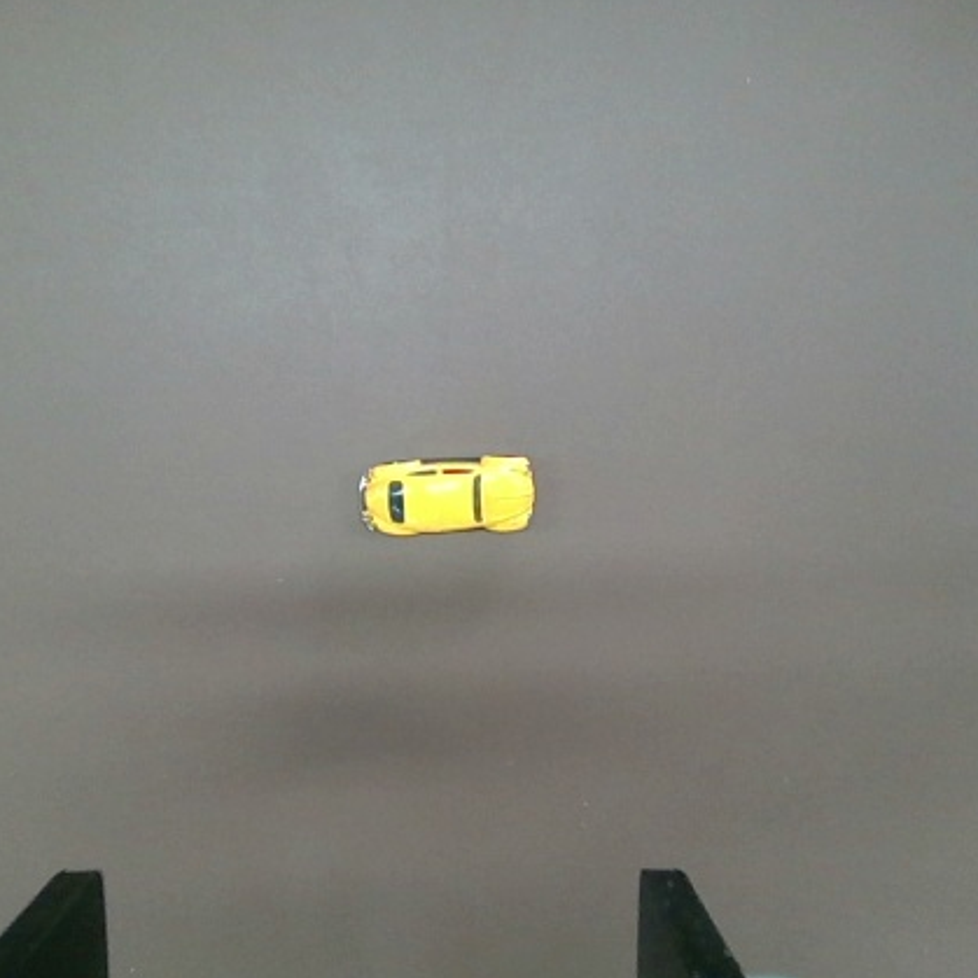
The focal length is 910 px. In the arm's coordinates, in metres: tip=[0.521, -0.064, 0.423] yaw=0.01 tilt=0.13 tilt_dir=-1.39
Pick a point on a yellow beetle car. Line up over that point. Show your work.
Yellow beetle car: at (421, 496)
Where the gripper would land: (400, 505)
Gap right in the picture ≈ 0.013 m
Gap up in the picture ≈ 0.006 m
Picture right, in the arm's axes = (cos(yaw), sin(yaw)) = (cos(0.01), sin(0.01)) = (1.000, 0.010)
Picture up, in the arm's axes = (-sin(yaw), cos(yaw)) = (-0.010, 1.000)
Move = gap right * picture right + gap up * picture up = 0.013 * (1.000, 0.010) + 0.006 * (-0.010, 1.000) = (0.013, 0.006) m
Goal = tip + move = (0.521, -0.064) + (0.013, 0.006) = (0.534, -0.058) m
Distance to move = sqrt(0.013^2 + 0.006^2) = 0.014 m
Already lined up (within 0.02 m)? 0.014 < 0.02, so yes
